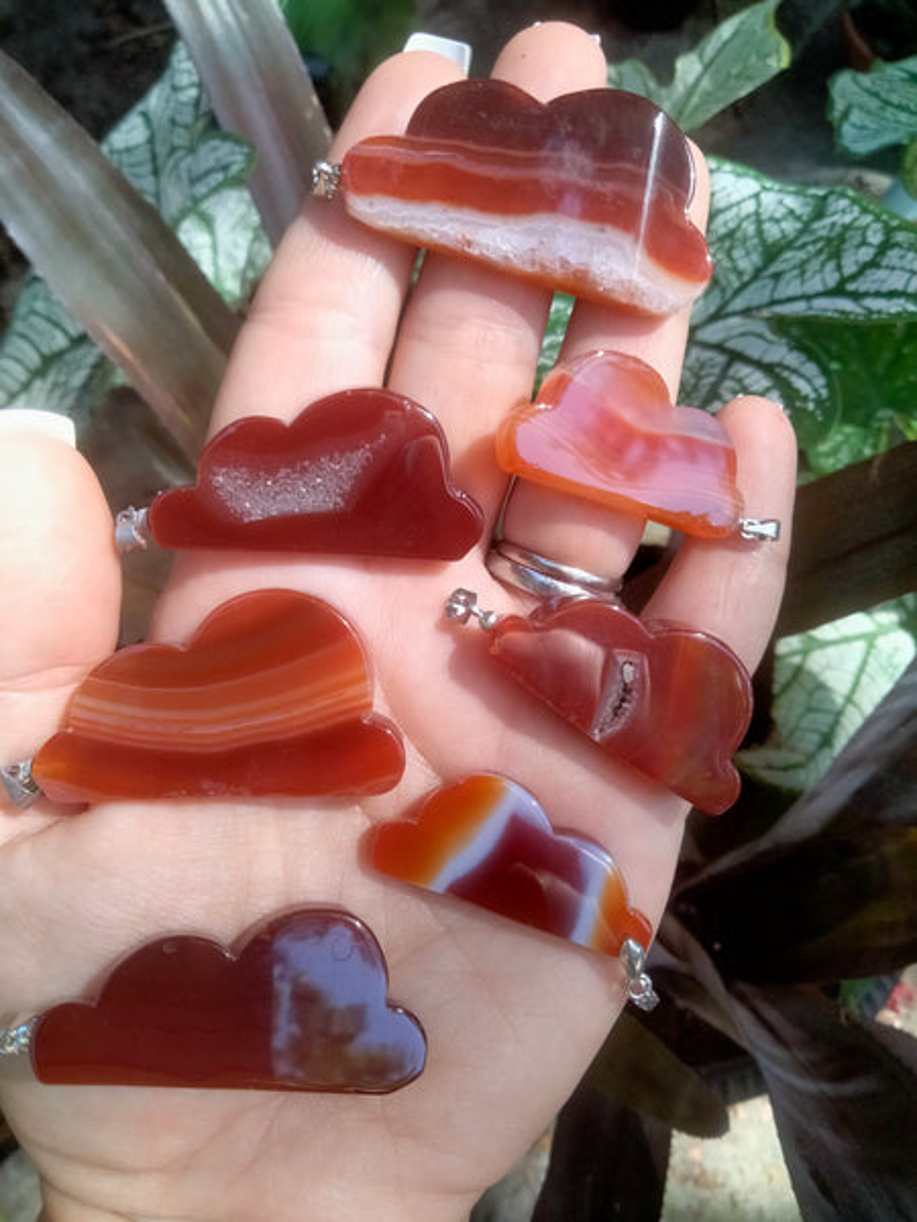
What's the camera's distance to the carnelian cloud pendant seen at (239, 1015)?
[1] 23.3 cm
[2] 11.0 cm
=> [1] 23.3 cm
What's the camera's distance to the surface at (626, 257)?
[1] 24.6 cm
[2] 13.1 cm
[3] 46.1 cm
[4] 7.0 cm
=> [1] 24.6 cm
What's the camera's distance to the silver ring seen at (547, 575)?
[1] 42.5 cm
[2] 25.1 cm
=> [2] 25.1 cm
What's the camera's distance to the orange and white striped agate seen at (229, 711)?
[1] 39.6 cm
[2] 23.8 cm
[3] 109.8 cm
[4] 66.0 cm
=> [2] 23.8 cm
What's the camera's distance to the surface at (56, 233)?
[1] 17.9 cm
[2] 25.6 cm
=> [2] 25.6 cm
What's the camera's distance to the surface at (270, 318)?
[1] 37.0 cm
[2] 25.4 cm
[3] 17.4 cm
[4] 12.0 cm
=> [2] 25.4 cm
